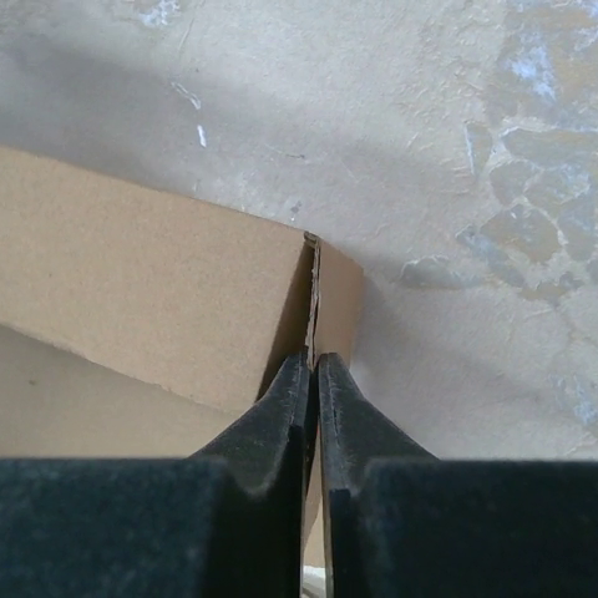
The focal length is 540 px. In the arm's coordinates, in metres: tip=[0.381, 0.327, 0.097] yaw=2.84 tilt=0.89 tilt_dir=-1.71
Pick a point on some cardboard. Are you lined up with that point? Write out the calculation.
Cardboard: pixel (171, 292)
Spot straight below the gripper: (348, 341)
Gap right in the picture ≈ -0.034 m
Gap up in the picture ≈ 0.020 m
Picture right, in the arm's axes = (cos(yaw), sin(yaw)) = (cos(2.84), sin(2.84)) = (-0.955, 0.297)
Picture up, in the arm's axes = (-sin(yaw), cos(yaw)) = (-0.297, -0.955)
Move = gap right × picture right + gap up × picture up = -0.034 × (-0.955, 0.297) + 0.020 × (-0.297, -0.955) = (0.027, -0.029) m
Target = tip + move = (0.381, 0.327) + (0.027, -0.029) = (0.408, 0.298) m
Length of the move = √(0.027² + (-0.029)²) = 0.040 m
Lined up (within 0.02 m)? 0.040 ≥ 0.02, so no
